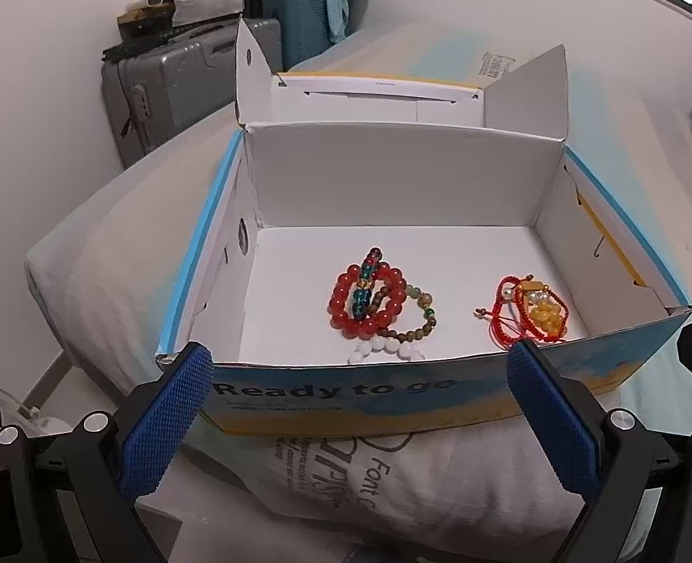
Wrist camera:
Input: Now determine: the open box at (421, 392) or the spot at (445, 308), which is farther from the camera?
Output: the spot at (445, 308)
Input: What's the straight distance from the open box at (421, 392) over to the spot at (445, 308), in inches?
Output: 5.8 inches
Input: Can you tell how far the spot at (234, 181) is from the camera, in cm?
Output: 27.0 centimetres
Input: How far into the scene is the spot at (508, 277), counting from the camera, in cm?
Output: 34.4 centimetres
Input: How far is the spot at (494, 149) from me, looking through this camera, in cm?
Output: 32.5 centimetres
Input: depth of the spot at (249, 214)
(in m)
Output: 0.346 metres
